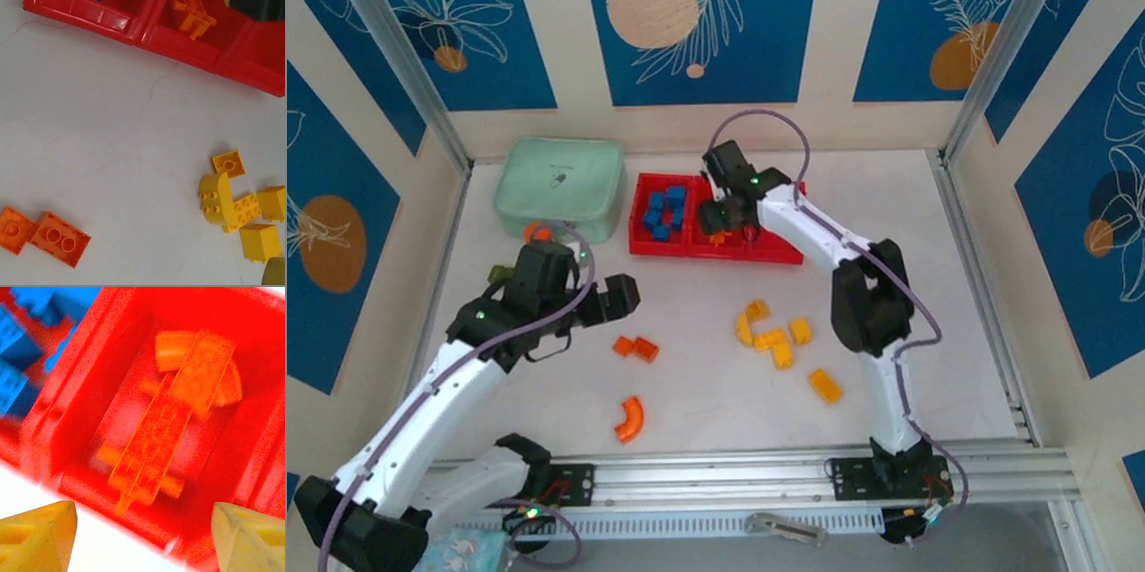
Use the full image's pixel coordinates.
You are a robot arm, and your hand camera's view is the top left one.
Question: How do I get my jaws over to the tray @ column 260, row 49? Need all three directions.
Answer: Right 8.4 inches / up 1.4 inches / forward 15.2 inches.

